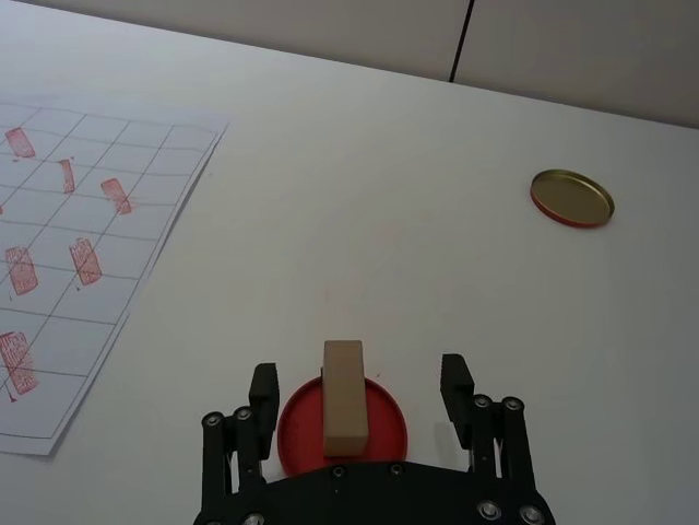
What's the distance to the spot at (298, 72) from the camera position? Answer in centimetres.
About 43.4 cm.

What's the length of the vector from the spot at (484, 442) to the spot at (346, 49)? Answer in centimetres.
About 42.4 cm.

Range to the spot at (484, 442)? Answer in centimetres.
About 14.0 cm.

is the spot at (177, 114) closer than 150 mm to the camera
No.

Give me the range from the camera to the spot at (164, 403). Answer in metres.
About 0.219 m.

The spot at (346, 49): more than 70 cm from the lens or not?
No.

